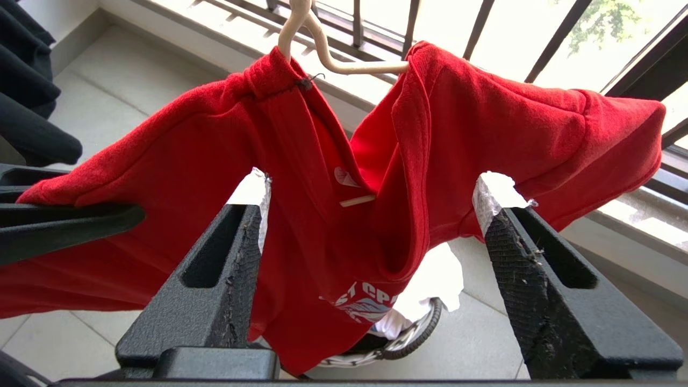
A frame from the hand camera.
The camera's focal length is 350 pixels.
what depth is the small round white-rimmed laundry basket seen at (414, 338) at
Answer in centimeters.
55.0 cm
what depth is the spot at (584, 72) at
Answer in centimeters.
61.8 cm
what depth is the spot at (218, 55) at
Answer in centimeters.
102.7 cm
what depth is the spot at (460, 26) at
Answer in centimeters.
65.4 cm
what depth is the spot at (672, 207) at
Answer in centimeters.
63.0 cm
